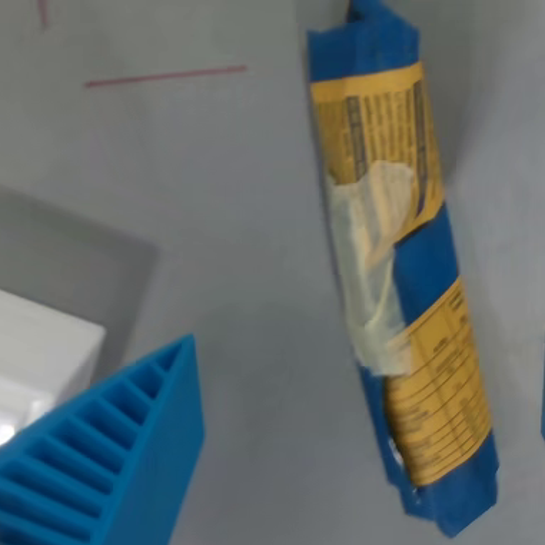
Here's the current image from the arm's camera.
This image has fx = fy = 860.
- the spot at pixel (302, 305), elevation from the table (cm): 0.0
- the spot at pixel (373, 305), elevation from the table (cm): 3.6
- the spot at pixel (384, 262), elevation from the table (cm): 3.2
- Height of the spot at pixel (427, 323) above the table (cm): 2.8
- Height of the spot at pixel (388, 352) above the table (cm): 3.7
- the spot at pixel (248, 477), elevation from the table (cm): 0.0
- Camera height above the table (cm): 25.2
